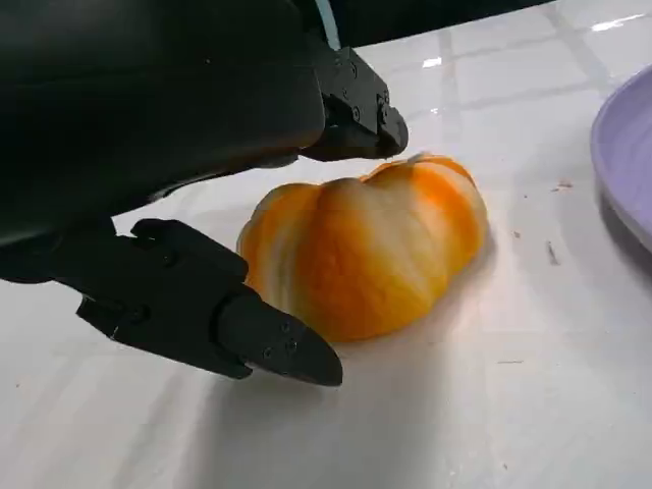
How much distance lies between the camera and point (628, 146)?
0.174m

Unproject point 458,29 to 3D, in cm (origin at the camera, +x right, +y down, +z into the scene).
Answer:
(12.6, -21.6, 39.5)

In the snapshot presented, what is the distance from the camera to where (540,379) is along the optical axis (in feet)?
0.412

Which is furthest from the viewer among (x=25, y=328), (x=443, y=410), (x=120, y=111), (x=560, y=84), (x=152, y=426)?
(x=560, y=84)

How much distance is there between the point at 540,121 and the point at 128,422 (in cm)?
26.1

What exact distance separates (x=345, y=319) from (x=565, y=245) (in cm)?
9.6

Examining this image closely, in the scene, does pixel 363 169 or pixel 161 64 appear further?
pixel 363 169

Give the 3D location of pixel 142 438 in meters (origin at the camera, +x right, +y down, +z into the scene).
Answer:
(-0.072, 0.074, 0.152)

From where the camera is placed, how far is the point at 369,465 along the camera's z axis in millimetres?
122

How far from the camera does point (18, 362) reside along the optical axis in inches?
8.12

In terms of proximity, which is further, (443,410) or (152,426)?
(152,426)

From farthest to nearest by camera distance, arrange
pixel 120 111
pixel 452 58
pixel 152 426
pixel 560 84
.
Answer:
pixel 452 58 → pixel 560 84 → pixel 152 426 → pixel 120 111

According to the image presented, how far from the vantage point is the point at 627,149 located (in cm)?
17.4

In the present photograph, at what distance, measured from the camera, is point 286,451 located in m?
0.133

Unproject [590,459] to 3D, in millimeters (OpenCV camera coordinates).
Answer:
(70, 58, 107)

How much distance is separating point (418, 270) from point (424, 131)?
0.148m

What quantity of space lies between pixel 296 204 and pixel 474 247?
0.236 ft

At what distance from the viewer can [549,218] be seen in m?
0.175

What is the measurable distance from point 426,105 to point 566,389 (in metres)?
0.224

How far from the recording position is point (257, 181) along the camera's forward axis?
10.89 inches

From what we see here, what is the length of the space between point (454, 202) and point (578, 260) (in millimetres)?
54

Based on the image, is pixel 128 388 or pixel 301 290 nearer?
pixel 301 290

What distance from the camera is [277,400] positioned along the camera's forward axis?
14.8cm
